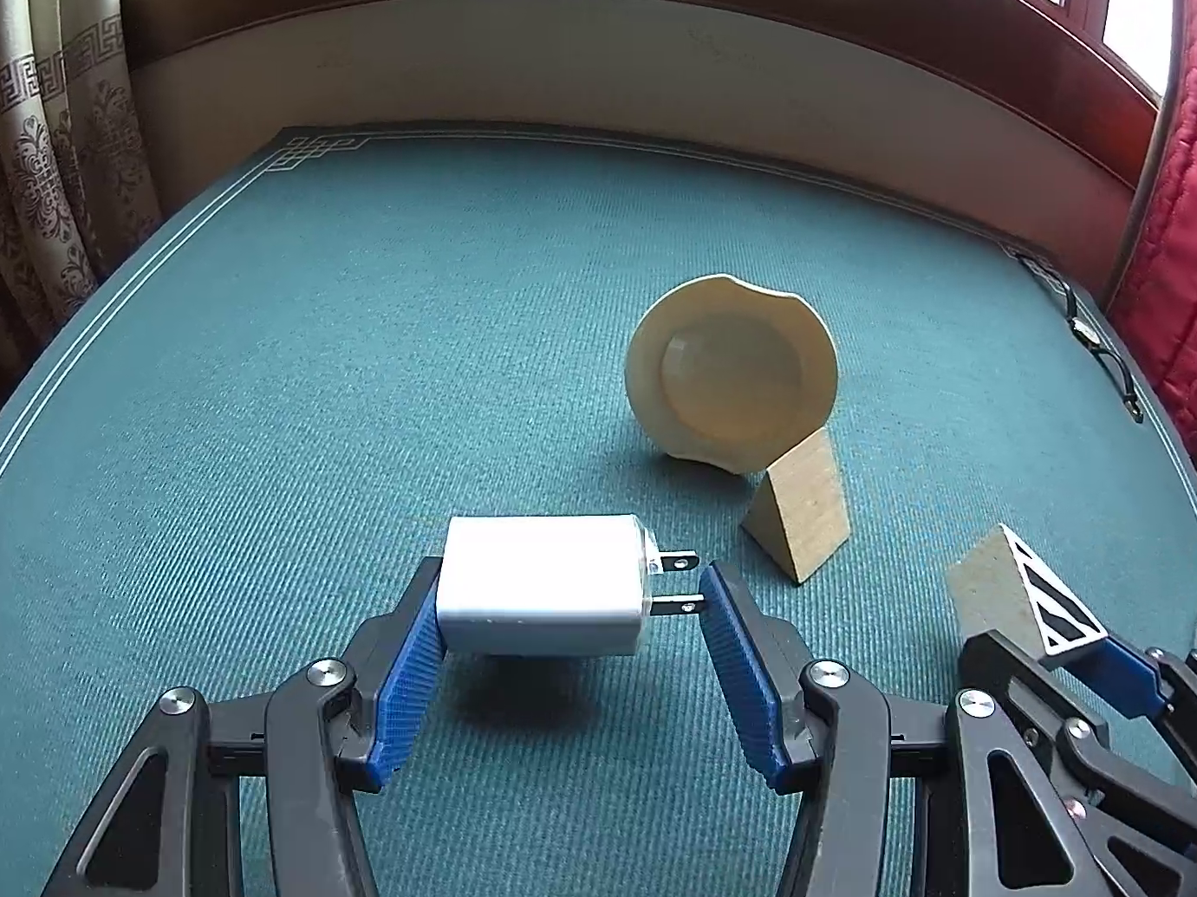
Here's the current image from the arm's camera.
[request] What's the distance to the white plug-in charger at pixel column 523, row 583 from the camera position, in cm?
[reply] The distance between the lens and the white plug-in charger at pixel column 523, row 583 is 10.5 centimetres.
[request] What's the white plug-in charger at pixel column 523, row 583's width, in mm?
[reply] The width across the white plug-in charger at pixel column 523, row 583 works out to 30 millimetres.
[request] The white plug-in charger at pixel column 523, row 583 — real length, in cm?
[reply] The span of the white plug-in charger at pixel column 523, row 583 along its longest direction is 4.3 centimetres.
